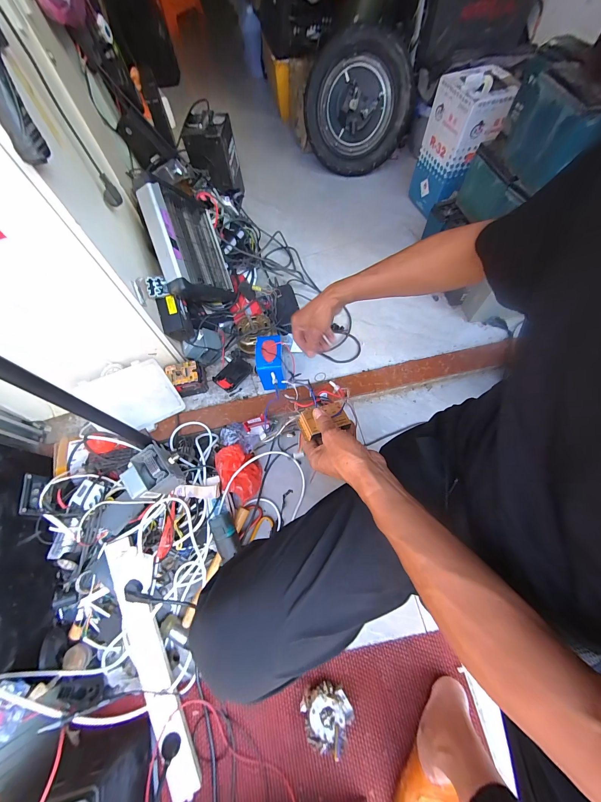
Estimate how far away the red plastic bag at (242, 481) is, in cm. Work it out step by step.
Edges: (216, 453), (258, 492)
True size ≈ 15.3 cm
Size in pixels = √((258 - 216)² + (492 - 453)²) = 57 px
Focal length ≈ 290 px
Distance = focal length × true size / size in pixels = 290 × 15.3 / 57 = 77.8 cm
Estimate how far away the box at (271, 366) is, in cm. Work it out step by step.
Edges: (266, 336), (274, 390)
True size ≈ 15.9 cm
Size in pixels = √((274 - 266)² + (390 - 336)²) = 55 px
Distance = focal length × true size / size in pixels = 290 × 15.9 / 55 = 83.8 cm
